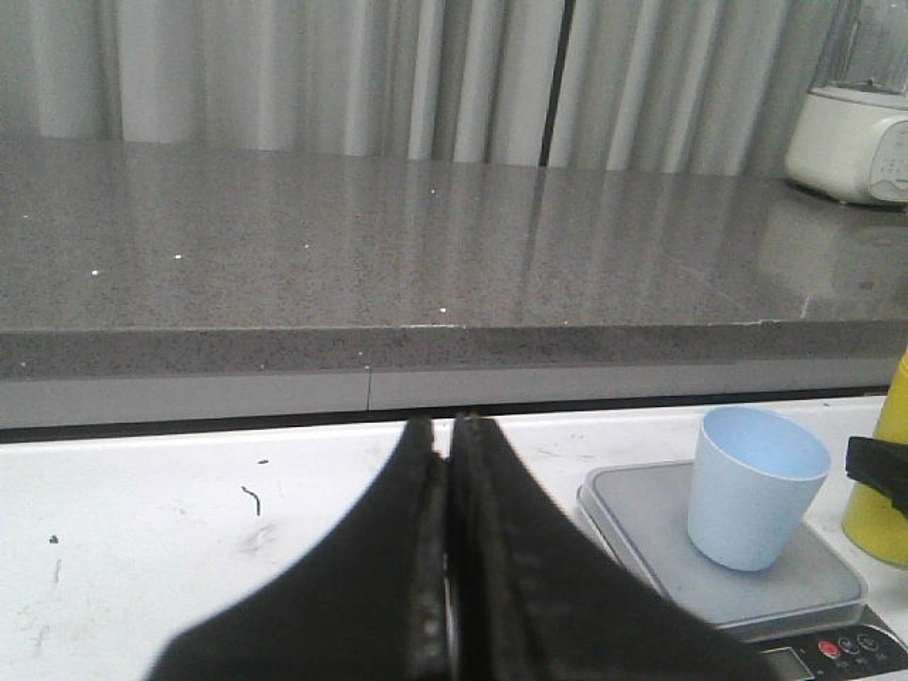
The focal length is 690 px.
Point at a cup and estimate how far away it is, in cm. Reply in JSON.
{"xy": [773, 483], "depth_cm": 39.8}
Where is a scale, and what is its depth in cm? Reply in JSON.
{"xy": [799, 609], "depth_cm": 41.5}
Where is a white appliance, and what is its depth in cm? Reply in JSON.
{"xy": [849, 141], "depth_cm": 115.5}
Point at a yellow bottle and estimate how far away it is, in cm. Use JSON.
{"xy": [874, 525], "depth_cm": 51.5}
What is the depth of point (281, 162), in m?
1.074
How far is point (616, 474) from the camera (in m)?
0.519
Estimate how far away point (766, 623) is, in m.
0.409
